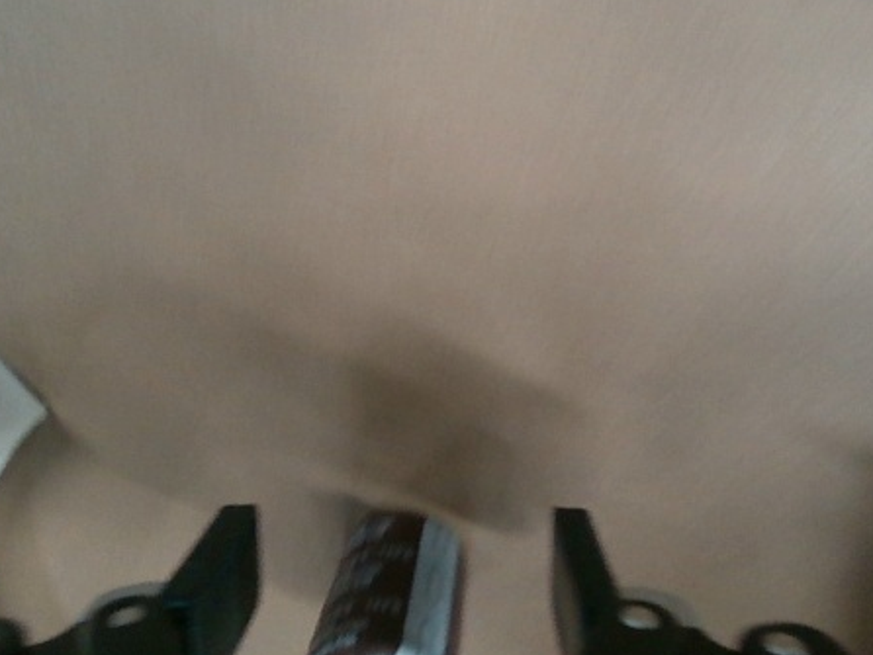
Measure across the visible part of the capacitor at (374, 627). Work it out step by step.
Real size: about 2.8 cm
Endpoints: (318, 623), (459, 635)
Apparent size = sqrt((459 - 318)^2 + (635 - 623)^2) = 142 px
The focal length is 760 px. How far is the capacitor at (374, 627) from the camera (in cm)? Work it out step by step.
Distance from the camera = focal length * real size / apparent size = 760 * 2.8 / 142 = 15.0 cm
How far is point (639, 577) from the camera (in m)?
0.17
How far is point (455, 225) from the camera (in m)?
0.16
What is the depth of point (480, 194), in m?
0.15
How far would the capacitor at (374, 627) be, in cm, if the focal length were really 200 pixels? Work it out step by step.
Distance from the camera = focal length * real size / apparent size = 200 * 2.8 / 142 = 3.9 cm
